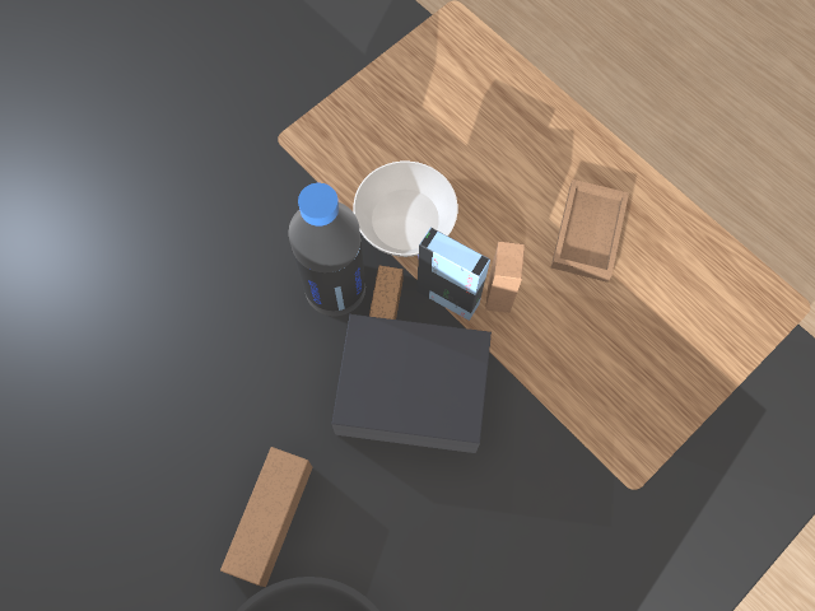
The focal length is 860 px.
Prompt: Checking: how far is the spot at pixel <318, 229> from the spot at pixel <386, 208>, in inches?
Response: 7 inches

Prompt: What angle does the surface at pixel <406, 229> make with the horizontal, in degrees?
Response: 0 deg

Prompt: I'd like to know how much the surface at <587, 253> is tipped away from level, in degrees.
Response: 0 deg

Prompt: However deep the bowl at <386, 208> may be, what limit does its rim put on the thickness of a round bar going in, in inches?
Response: 4 inches

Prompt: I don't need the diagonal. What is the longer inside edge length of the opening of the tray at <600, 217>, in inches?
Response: 3 inches

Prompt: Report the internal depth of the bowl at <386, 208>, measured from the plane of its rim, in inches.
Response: 1 inch

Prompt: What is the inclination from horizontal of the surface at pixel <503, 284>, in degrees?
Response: 90 deg

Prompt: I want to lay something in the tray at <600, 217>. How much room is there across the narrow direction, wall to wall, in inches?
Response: 2 inches

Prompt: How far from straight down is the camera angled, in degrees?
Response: 20 deg

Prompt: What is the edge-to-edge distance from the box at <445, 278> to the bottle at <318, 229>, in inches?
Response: 2 inches

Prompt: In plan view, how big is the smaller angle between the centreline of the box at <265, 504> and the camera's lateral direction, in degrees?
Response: 70 deg

